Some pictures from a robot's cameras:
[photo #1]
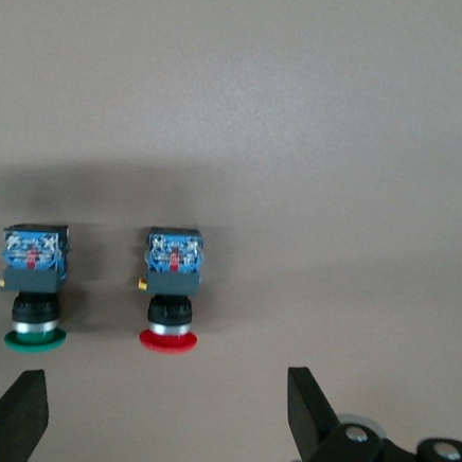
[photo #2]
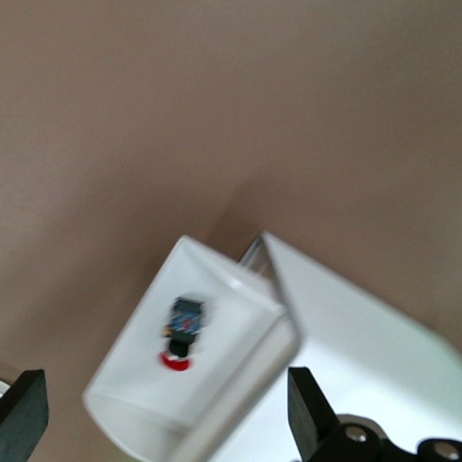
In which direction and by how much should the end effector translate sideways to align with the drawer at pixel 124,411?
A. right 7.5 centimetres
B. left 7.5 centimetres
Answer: B.
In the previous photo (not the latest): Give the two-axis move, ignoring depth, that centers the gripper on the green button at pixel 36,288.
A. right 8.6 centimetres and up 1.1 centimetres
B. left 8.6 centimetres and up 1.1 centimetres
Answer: B.
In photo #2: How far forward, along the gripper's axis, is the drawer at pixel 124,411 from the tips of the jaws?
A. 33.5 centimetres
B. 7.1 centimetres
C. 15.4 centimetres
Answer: A.
